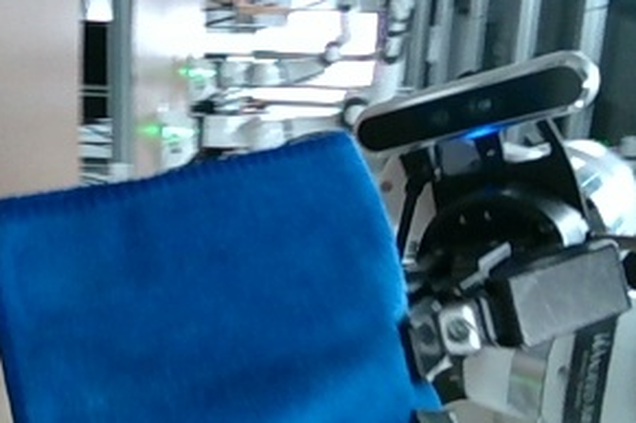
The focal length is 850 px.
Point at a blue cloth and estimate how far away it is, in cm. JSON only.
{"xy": [216, 397], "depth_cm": 22.1}
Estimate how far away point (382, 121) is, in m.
0.365
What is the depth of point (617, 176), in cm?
45.1
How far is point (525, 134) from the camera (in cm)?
35.9
